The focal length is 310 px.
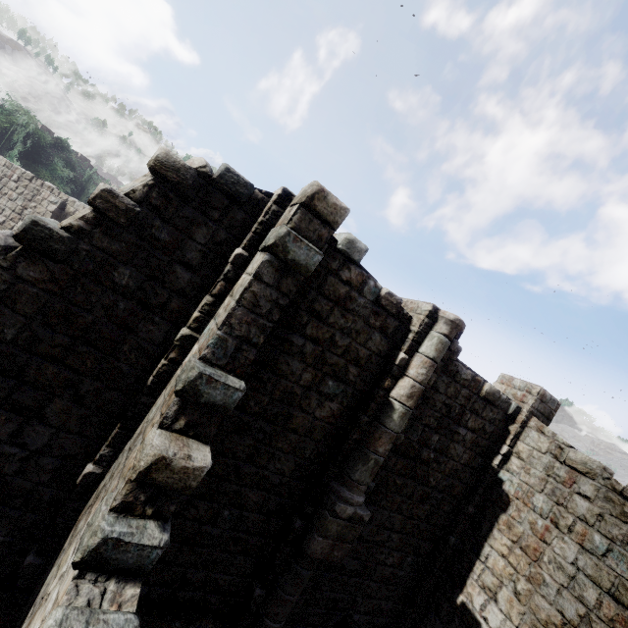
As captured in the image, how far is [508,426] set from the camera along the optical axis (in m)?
9.36

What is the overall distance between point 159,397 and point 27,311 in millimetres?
2307

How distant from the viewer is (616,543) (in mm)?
6707

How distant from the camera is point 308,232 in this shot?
16.8 feet

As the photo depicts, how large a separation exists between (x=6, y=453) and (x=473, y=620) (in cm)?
1076

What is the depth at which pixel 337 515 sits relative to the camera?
6551 millimetres

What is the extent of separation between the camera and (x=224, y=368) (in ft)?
15.5

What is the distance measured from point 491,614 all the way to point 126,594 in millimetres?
8694

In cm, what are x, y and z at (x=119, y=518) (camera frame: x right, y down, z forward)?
(-232, 244, 374)

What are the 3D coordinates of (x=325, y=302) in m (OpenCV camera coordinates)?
(0.24, -0.24, 6.60)

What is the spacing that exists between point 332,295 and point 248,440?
3432 millimetres

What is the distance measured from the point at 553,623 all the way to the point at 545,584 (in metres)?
0.65

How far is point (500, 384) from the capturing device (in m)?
10.2

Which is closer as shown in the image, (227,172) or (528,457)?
(227,172)

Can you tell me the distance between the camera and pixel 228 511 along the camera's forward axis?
650 centimetres

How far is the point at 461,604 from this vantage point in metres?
8.18

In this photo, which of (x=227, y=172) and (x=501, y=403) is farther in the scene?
(x=501, y=403)

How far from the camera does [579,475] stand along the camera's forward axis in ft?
25.5

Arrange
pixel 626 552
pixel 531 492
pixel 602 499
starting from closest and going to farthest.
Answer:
1. pixel 626 552
2. pixel 602 499
3. pixel 531 492

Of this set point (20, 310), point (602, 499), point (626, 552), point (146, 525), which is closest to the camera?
point (146, 525)

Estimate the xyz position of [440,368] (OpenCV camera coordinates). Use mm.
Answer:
(3100, 1339, 7719)

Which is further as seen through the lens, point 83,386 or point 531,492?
point 531,492

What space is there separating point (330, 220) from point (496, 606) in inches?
391
